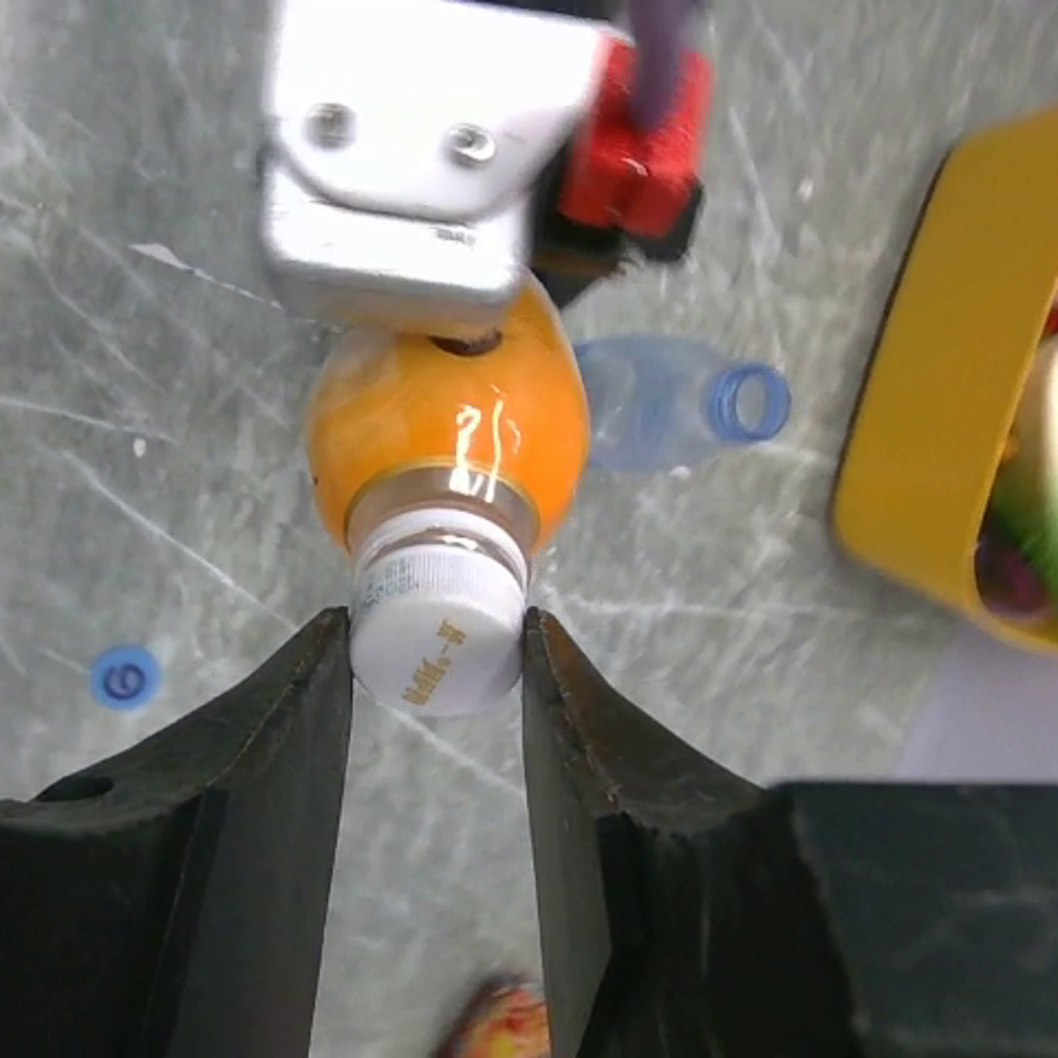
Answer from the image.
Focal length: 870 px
If the bottle at column 446, row 446 got shoved away from the small round blue plastic cap at column 128, row 671, would it move to the right from the camera's view?
Answer: Yes
If the only one of the small round blue plastic cap at column 128, row 671 and the bottle at column 446, row 446 left unmoved is the one nearest the lens, is the bottle at column 446, row 446 left unmoved?
Answer: Yes
A person facing toward the camera: which side of the white cap at column 437, row 605 is the small round blue plastic cap at column 128, row 671 on for them, right or left?
Answer: Right
If a second camera were placed far out along the first camera's view direction, facing back at it, which object would it see as more distant, the small round blue plastic cap at column 128, row 671 or the white cap at column 437, row 605?
Answer: The white cap
